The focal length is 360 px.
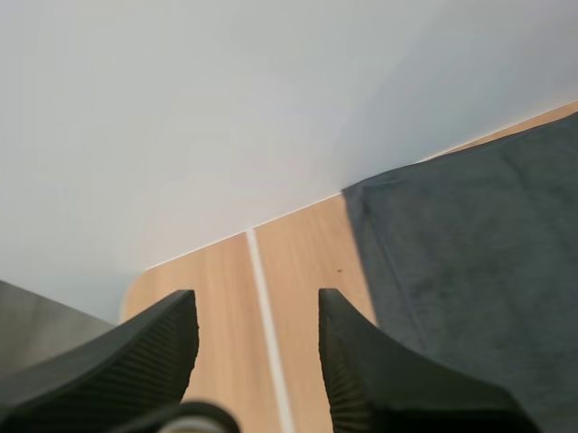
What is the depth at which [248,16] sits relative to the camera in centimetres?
30.0

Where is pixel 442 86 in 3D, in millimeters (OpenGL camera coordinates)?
(181, 153, -412)

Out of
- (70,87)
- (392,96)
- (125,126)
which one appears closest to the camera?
(70,87)

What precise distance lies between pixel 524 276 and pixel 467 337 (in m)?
0.093

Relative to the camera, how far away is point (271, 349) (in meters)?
0.405

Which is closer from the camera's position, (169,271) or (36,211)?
(36,211)

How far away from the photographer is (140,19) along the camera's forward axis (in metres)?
0.283

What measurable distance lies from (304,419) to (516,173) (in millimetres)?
386

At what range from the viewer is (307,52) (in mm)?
339

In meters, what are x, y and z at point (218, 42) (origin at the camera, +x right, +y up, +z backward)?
(-0.062, 0.153, -0.311)

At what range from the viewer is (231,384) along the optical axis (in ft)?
1.295

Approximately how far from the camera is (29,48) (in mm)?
281

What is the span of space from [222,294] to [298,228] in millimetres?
133

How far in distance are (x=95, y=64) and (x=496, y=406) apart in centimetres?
35.2

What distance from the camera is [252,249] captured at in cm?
49.2

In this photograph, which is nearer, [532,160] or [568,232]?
[568,232]

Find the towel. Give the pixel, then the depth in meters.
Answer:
(471, 236), 0.412 meters

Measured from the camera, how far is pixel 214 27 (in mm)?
302
